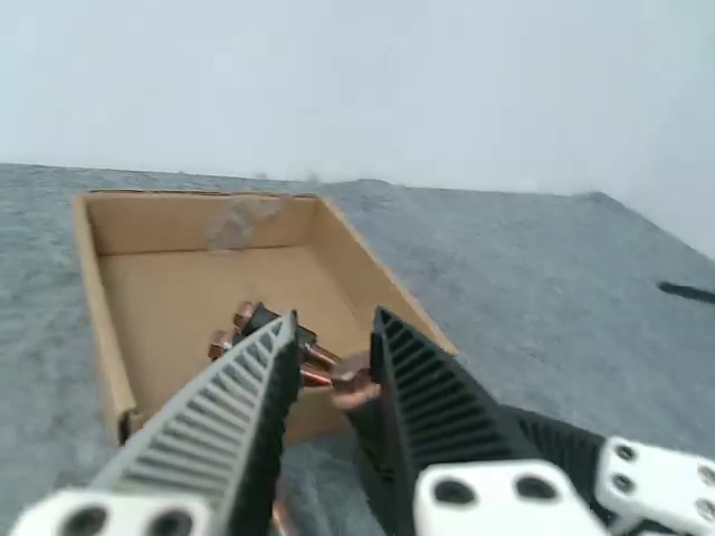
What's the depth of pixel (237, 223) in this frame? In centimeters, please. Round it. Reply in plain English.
It's about 31 cm away.
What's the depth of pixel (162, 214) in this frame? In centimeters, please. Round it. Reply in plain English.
It's about 29 cm away.
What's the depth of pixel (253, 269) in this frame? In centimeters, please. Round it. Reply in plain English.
It's about 30 cm away.
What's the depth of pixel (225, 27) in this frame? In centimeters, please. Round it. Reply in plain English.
It's about 36 cm away.
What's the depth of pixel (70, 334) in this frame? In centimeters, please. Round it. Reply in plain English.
It's about 22 cm away.
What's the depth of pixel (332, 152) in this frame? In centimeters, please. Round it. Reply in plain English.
It's about 46 cm away.
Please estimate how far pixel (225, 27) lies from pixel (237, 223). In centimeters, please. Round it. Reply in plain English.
It's about 15 cm.
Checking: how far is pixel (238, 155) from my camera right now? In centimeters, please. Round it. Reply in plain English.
It's roughly 42 cm from the lens.
